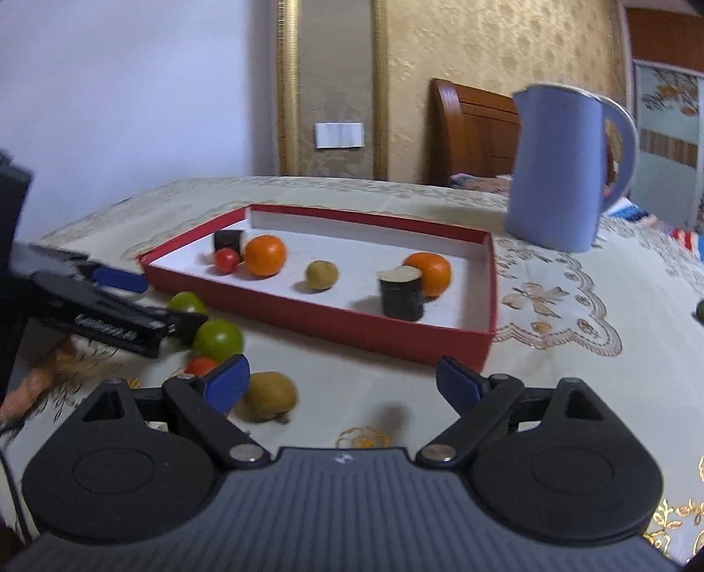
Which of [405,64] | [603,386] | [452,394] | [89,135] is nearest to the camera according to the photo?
[452,394]

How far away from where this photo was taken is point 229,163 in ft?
3.455

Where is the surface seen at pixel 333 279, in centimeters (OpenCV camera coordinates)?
(-0.8, 0.1, 28.4)

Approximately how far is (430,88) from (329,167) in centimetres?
57.3

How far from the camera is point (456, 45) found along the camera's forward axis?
1.120m

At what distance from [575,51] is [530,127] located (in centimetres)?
207.3

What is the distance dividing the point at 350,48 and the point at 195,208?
83.3 centimetres

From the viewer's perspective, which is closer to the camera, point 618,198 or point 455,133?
point 618,198

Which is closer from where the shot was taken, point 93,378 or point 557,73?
point 93,378

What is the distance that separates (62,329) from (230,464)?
0.144 meters

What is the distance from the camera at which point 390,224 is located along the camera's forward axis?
1.223ft

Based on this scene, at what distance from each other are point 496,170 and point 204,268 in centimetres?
135.5

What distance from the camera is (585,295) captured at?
0.271 m

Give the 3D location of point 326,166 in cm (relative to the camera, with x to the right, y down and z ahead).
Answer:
(-5.6, -39.4, 111.0)

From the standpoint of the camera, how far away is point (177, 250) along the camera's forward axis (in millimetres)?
336

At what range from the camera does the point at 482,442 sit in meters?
0.060

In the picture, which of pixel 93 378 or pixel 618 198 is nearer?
pixel 93 378

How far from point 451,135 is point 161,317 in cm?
126.7

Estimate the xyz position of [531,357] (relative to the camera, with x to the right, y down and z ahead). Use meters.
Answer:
(0.135, 0.056, 0.202)

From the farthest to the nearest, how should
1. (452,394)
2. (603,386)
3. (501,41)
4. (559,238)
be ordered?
(501,41), (559,238), (603,386), (452,394)

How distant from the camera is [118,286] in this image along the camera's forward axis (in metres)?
0.251

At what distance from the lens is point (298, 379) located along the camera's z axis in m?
0.197

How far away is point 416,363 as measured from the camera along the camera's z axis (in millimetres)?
207
